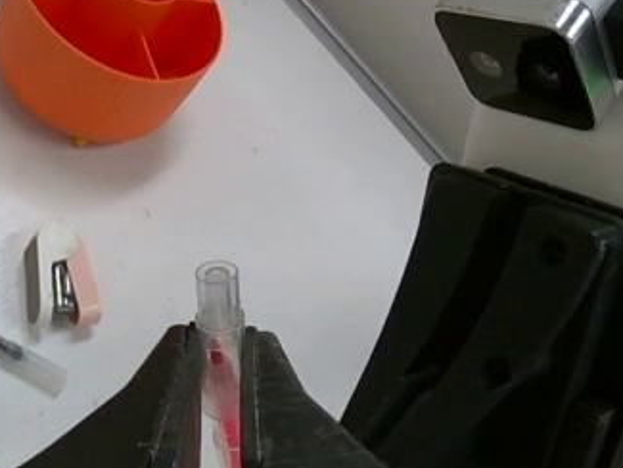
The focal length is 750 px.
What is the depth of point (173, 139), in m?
0.597
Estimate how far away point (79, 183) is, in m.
0.532
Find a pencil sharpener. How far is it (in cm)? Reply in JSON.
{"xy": [62, 288], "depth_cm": 46.5}
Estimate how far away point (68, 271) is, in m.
0.471
